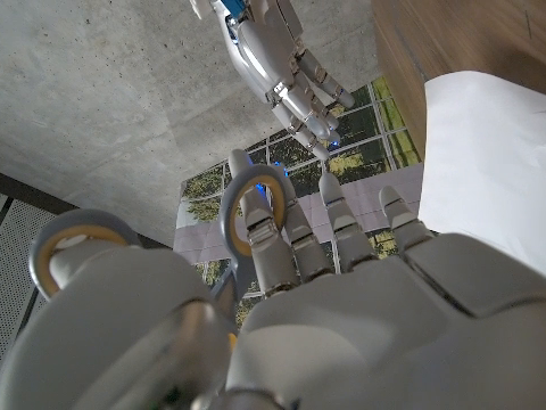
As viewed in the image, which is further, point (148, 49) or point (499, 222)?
point (148, 49)

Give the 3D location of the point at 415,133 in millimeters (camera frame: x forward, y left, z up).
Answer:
(650, -378, 172)

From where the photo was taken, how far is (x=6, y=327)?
3.367 ft

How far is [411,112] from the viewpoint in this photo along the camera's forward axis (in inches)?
24.78

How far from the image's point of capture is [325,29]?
30.20 inches

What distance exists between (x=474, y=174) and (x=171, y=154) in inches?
42.85

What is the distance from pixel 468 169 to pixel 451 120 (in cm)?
6.0

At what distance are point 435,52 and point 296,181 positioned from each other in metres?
0.501

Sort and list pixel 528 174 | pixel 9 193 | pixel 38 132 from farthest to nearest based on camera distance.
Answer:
pixel 9 193, pixel 38 132, pixel 528 174

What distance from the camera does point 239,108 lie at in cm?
96.3

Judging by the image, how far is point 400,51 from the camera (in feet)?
1.879

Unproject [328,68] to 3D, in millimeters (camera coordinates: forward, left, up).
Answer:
(864, -191, 425)

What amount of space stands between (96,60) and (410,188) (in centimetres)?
97.9

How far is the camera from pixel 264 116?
0.993 meters

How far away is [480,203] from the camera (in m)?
0.293

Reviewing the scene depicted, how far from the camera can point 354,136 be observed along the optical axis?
2.648 feet

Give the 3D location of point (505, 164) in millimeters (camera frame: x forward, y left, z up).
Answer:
(239, -232, 37)

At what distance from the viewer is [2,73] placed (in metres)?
0.827

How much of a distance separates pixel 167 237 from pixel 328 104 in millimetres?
1271

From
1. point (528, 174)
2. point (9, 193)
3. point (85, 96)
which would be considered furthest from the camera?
point (9, 193)

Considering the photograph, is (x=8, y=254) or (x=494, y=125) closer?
(x=494, y=125)

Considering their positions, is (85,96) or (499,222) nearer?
(499,222)

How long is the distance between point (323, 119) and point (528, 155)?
190mm
